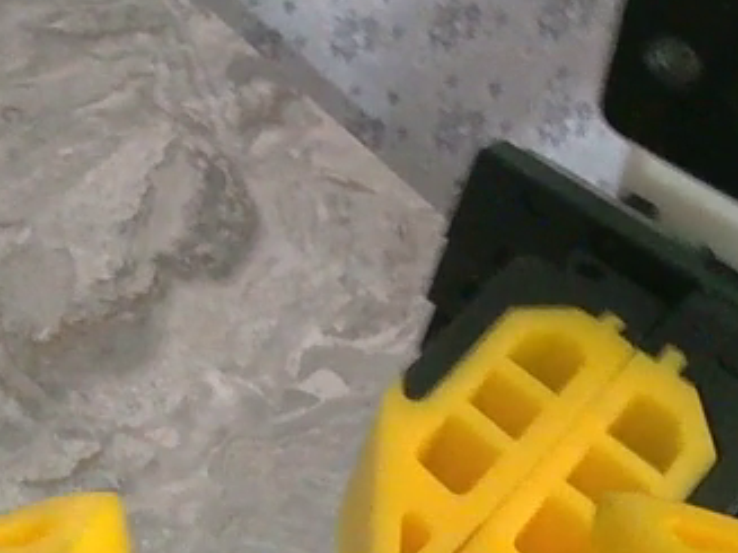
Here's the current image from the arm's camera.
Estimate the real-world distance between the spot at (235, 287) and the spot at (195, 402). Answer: 0.087 m or so.
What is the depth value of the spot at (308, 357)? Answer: The spot at (308, 357) sits about 0.516 m away.
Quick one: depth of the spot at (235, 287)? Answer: It's 0.515 m away.
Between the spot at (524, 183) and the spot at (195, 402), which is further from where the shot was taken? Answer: Looks like the spot at (195, 402).
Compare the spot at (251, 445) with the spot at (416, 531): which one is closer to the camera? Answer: the spot at (416, 531)
